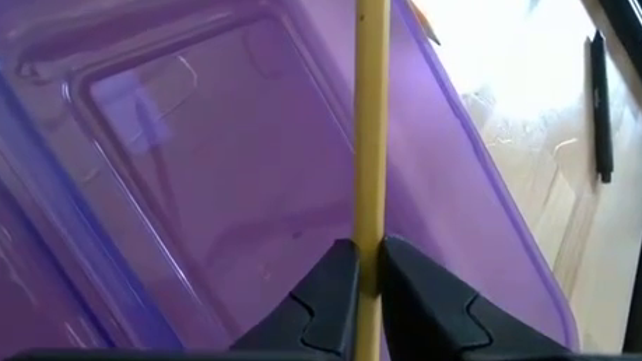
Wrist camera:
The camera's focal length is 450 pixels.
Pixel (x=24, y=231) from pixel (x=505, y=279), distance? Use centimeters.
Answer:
22.3
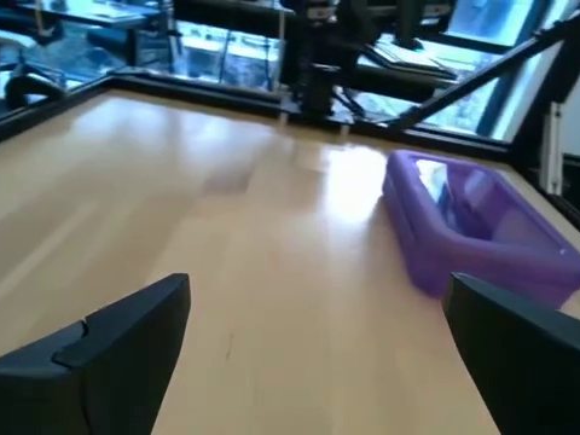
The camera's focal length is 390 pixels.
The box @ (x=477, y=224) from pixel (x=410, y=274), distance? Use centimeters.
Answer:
14.6
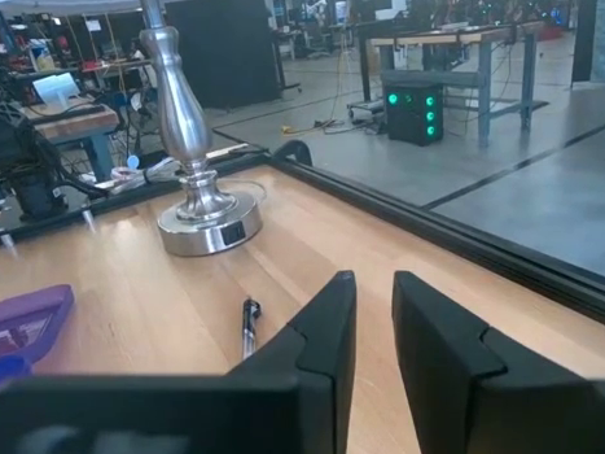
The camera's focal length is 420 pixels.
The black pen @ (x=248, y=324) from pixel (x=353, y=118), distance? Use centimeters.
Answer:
358.9
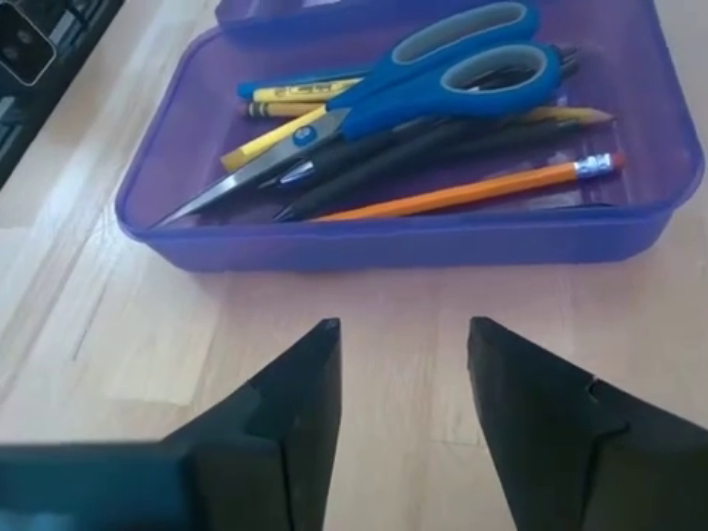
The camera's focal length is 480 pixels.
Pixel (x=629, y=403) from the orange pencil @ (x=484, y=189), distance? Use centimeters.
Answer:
13.6
